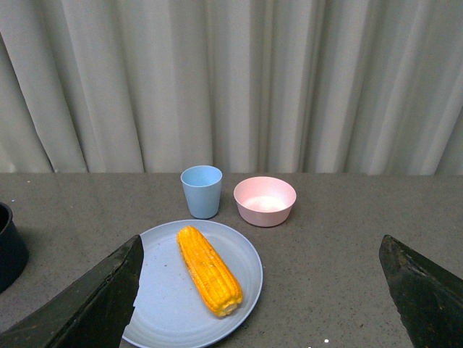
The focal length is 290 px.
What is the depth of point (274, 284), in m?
0.425
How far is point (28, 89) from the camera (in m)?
0.592
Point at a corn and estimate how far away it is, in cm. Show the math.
Location: (219, 289)
Edges: (193, 279), (222, 260)
Size in the image = √((222 - 193)² + (279 - 260)²) = 35 px
True size ≈ 4.7 cm
Depth = focal length · true size / size in the image = 290 · 4.7 / 35 = 38.9 cm
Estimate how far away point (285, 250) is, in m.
0.486
